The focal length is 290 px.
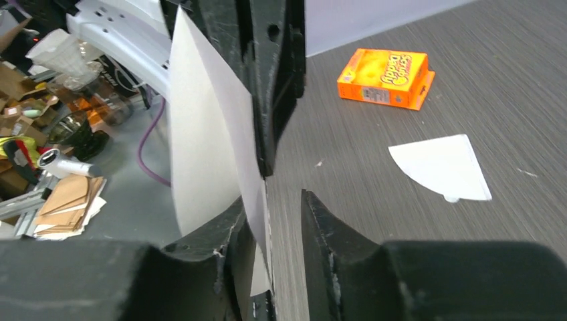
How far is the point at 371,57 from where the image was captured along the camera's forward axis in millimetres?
563

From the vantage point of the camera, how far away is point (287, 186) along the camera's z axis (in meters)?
0.498

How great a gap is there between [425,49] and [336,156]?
0.313m

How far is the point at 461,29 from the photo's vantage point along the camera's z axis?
1.958ft

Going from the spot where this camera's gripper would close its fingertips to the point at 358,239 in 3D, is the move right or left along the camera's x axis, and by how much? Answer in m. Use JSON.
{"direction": "right", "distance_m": 0.024}

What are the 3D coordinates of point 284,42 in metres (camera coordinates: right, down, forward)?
(0.000, -0.073, 0.176)

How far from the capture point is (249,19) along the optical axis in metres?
0.166

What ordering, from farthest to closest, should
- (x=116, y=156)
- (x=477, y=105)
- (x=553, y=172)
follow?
(x=116, y=156) → (x=477, y=105) → (x=553, y=172)

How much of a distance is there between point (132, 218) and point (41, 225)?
0.221m

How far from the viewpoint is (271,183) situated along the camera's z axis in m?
0.512

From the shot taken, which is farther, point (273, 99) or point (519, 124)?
point (519, 124)

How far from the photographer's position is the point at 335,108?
573 millimetres

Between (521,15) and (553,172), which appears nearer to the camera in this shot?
(553,172)

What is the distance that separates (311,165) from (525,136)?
0.324 metres

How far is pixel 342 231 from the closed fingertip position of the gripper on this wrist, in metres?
0.064

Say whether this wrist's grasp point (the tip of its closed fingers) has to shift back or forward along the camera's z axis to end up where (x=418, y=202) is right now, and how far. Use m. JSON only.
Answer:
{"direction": "forward", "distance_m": 0.264}

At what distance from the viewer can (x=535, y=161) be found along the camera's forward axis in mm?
396

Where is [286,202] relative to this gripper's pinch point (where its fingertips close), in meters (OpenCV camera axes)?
(0.005, 0.052, 0.330)

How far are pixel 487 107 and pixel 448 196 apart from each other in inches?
7.22

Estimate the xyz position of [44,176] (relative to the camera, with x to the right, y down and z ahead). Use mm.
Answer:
(-608, 39, 723)

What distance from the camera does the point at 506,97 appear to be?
46.9cm

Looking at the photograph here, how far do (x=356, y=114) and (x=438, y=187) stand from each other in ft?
0.665

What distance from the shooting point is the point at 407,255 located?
0.108 feet

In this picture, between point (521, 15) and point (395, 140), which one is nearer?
point (395, 140)

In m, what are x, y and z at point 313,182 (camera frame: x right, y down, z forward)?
(0.048, 0.036, 0.487)

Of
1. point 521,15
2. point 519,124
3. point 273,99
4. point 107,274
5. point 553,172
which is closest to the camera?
point 107,274

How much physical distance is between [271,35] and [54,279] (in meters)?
0.161
